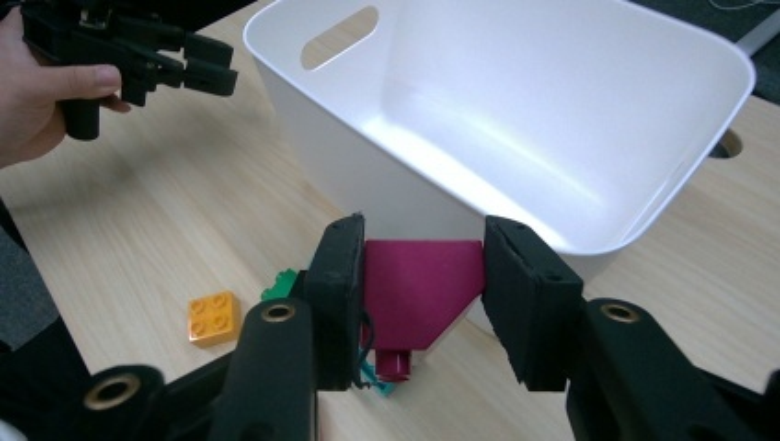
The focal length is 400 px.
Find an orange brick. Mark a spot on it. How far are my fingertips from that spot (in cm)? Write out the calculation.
Where the fingertips would meet: pixel (420, 250), depth ≈ 11.2 cm
Orange brick: pixel (216, 309), depth ≈ 28.7 cm
Ahead = object depth − fingertip depth = 28.7 − 11.2 = 17.5 cm
Right of the fingertips ≈ -13.3 cm
Down from the fingertips ≈ 5.5 cm
Distance = √(ahead² + right² + down²) = √(17.5² + (-13.3)² + 5.5²) = 22.7 cm
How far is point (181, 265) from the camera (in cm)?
33.1
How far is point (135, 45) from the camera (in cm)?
30.6
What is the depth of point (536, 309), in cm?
7.5
